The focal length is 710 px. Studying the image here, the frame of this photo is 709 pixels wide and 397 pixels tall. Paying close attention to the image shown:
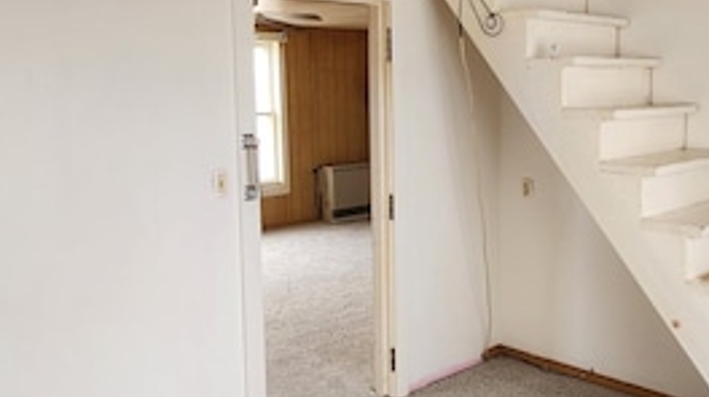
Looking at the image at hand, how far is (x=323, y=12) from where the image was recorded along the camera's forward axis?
667cm

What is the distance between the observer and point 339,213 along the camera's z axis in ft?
26.8

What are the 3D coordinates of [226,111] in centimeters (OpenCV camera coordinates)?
(-46, -33, 271)

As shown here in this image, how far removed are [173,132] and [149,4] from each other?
445 millimetres

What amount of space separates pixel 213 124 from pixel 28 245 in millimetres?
739

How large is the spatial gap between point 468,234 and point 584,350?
0.84m

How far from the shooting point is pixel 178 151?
2.61 meters

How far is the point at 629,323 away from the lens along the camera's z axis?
11.1 ft

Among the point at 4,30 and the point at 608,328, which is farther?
the point at 608,328

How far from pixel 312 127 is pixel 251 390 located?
5448mm

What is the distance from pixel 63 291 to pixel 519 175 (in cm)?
231

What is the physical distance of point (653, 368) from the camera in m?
3.30

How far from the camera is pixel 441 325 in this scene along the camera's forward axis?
364 cm

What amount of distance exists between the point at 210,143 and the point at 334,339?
1.99m

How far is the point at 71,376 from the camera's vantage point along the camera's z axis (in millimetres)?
2445

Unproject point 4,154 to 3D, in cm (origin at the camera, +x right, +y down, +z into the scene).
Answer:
(-105, -14, 227)

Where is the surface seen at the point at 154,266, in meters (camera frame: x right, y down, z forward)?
(-0.69, 0.24, 2.59)

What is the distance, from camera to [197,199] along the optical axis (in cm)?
267

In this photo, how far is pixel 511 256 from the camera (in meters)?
3.85
